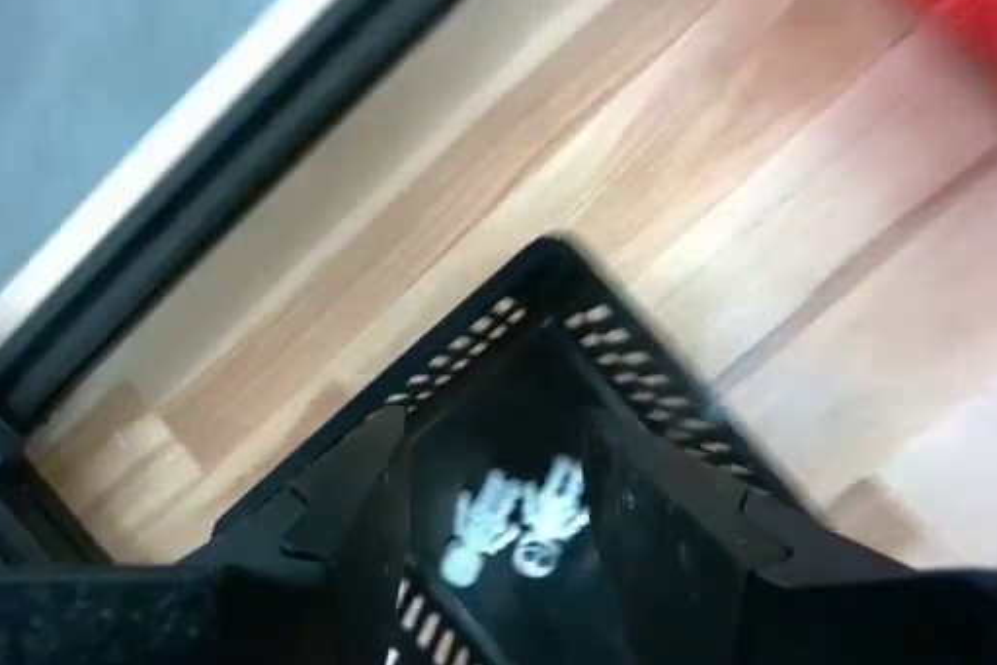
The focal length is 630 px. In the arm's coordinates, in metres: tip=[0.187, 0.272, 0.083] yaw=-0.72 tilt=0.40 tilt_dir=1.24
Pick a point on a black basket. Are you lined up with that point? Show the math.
Black basket: pixel (541, 355)
Where the gripper would land: (518, 393)
Offset right in the picture ≈ 0.007 m
Offset up in the picture ≈ 0.012 m
Picture right, in the arm's axes = (cos(yaw), sin(yaw)) = (cos(-0.72), sin(-0.72)) = (0.752, -0.659)
Picture up, in the arm's axes = (-sin(yaw), cos(yaw)) = (0.659, 0.752)
Move = offset right × picture right + offset up × picture up = 0.007 × (0.752, -0.659) + 0.012 × (0.659, 0.752) = (0.013, 0.004) m
Goal = tip + move = (0.187, 0.272) + (0.013, 0.004) = (0.200, 0.276) m
Distance to move = √(0.013² + 0.004²) = 0.014 m
Lined up (within 0.02 m)? 0.014 < 0.02, so yes
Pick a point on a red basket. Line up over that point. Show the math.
Red basket: pixel (996, 4)
Where the gripper would land: (518, 393)
Offset right in the picture ≈ 0.121 m
Offset up in the picture ≈ 0.101 m
Picture right, in the arm's axes = (cos(yaw), sin(yaw)) = (cos(-0.72), sin(-0.72)) = (0.752, -0.659)
Picture up, in the arm's axes = (-sin(yaw), cos(yaw)) = (0.659, 0.752)
Move = offset right × picture right + offset up × picture up = 0.121 × (0.752, -0.659) + 0.101 × (0.659, 0.752) = (0.158, -0.004) m
Goal = tip + move = (0.187, 0.272) + (0.158, -0.004) = (0.345, 0.268) m
Distance to move = √(0.158² + (-0.004)²) = 0.158 m
Already lined up (within 0.02 m)? 0.158 ≥ 0.02, so no
